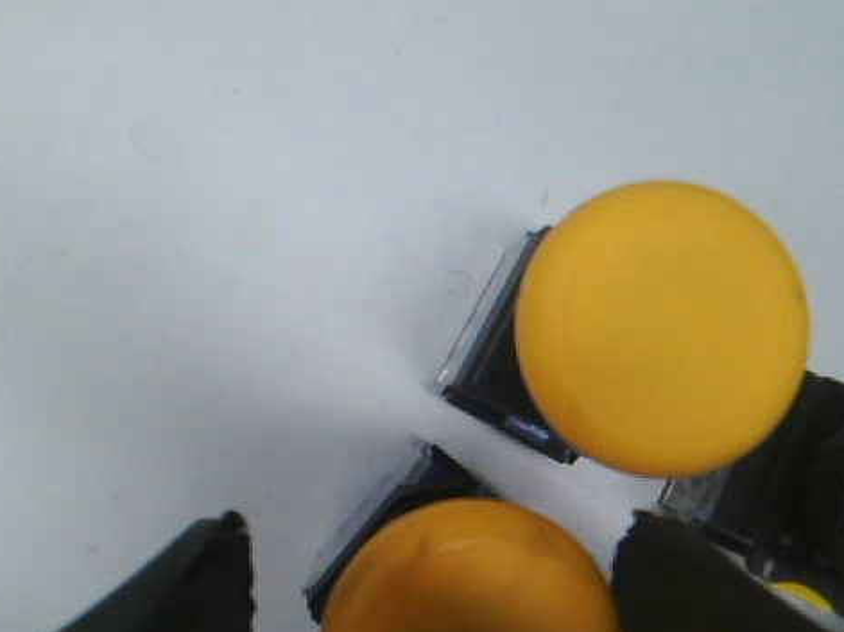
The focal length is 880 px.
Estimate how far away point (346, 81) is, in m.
0.18
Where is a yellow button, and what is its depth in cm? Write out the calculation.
Position in the image: (662, 319)
Endpoints: (515, 329), (807, 329)
Size in the image = 807 - 515 = 292 px
Physical size ≈ 3.8 cm
Distance from the camera = focal length · physical size / size in the image = 880 · 3.8 / 292 = 11.5 cm
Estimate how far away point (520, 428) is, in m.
0.15
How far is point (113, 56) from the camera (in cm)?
17.8
